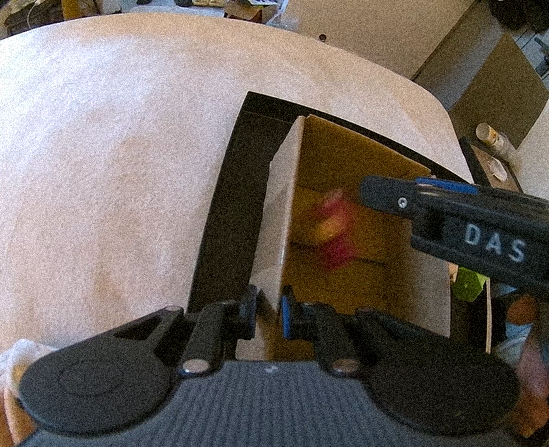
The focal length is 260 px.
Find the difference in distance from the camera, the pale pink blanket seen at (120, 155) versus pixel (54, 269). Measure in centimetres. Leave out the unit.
6.2

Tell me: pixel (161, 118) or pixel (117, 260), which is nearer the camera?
pixel (117, 260)

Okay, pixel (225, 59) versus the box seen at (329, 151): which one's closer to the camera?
box seen at (329, 151)

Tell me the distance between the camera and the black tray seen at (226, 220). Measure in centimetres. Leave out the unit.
24.3

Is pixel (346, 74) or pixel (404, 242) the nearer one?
pixel (404, 242)

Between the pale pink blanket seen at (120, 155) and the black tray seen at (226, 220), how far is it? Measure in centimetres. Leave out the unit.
14.5

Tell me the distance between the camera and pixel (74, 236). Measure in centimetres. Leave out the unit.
19.4

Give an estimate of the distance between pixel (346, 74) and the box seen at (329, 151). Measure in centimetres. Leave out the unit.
31.9

